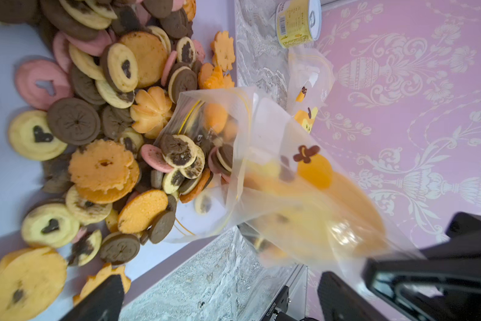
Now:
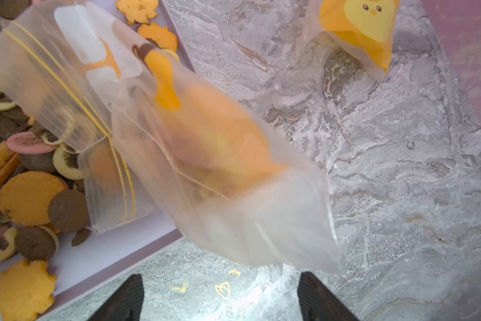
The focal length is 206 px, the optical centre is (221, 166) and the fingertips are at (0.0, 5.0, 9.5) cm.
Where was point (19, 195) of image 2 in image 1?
[138, 207]
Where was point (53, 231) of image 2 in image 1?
[140, 239]
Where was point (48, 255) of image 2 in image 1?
[128, 259]
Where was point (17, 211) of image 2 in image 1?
[128, 221]
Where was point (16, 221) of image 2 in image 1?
[122, 229]
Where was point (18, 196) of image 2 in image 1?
[137, 208]
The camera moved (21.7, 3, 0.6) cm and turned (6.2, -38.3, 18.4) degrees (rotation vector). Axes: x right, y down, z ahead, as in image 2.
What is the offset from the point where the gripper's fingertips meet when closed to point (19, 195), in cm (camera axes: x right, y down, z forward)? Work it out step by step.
Match in image 1: (138, 207)
Lens distortion: small
Corrected for the turn = (138, 207) rotated by (-6.2, 38.3, -18.4) degrees = (301, 232)
Shift in x = 301 − 19 = 282 px
Pixels from centre = 301 − 221 = 80 px
Depth = (focal length × move right − pixels from centre × move ahead) / shift = (206 × 21.7 − 80 × 0.6) / 282 = (4470.2 − 48) / 282 = 4422.2 / 282 = 15.7 cm
Right of the camera ≈ -15.5 cm
Down from the camera ≈ 2.1 cm
From the fingertips = (right, down, depth) − fingertips = (-15.5, 2.1, 15.7) − (0.0, 5.0, 9.5) = (-15.5, -2.9, 6.2) cm
If I closed now, would that point be between the fingertips? no
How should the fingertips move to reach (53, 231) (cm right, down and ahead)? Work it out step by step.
Match in image 1: (140, 239)
Lens distortion: small
Corrected for the turn = (140, 239) rotated by (-6.2, 38.3, -18.4) degrees = (314, 266)
Shift in x = 314 − 53 = 261 px
Pixels from centre = 314 − 221 = 93 px
Depth = (focal length × move right − pixels from centre × move ahead) / shift = (206 × 21.7 − 93 × 0.6) / 261 = (4470.2 − 55.8) / 261 = 4414.4 / 261 = 16.9 cm
Right of the camera ≈ -13.9 cm
Down from the camera ≈ 5.0 cm
From the fingertips = (right, down, depth) − fingertips = (-13.9, 5.0, 16.9) − (0.0, 5.0, 9.5) = (-13.9, 0.0, 7.4) cm
If I closed now, would that point be between the fingertips? no
